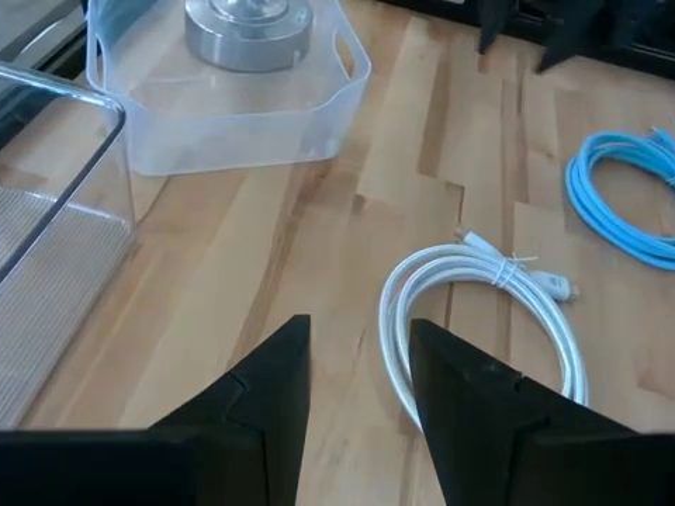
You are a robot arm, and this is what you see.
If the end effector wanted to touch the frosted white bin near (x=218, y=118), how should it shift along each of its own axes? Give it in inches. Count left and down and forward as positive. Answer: (+3.4, -1.5, +9.8)
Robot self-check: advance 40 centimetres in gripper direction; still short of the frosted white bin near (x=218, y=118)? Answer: no
